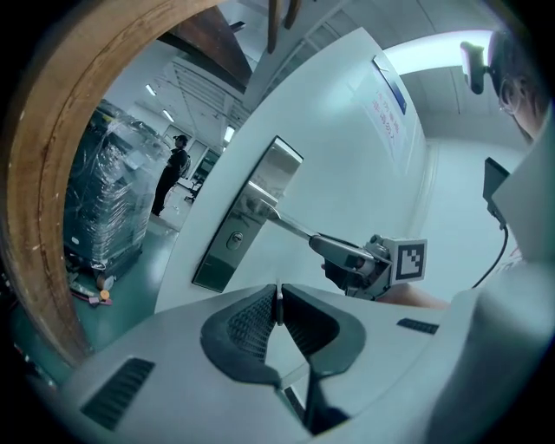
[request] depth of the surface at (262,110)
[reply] Around 20.2 centimeters.
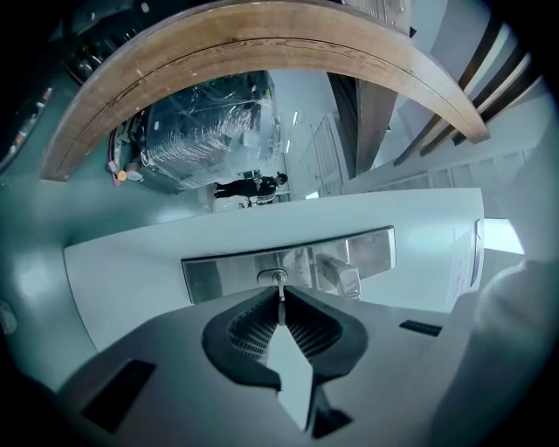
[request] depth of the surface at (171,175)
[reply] Around 68.2 centimeters.
